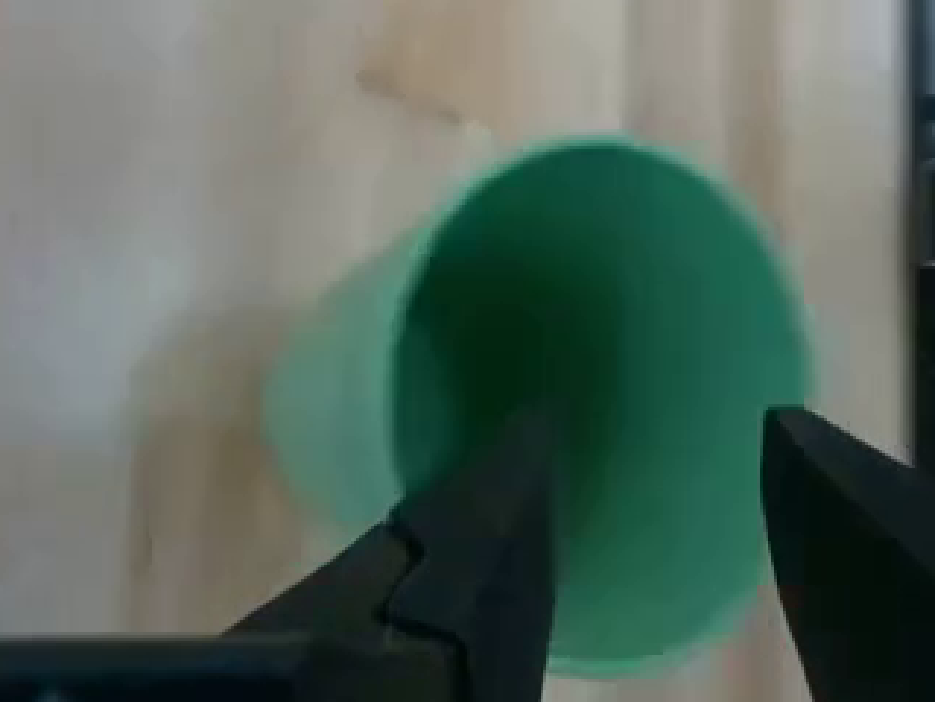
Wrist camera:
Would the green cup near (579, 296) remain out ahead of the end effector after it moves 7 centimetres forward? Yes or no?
Yes.
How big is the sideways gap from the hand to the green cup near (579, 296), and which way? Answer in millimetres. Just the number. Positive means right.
-10
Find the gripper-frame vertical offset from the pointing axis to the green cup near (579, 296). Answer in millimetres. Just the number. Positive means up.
-28
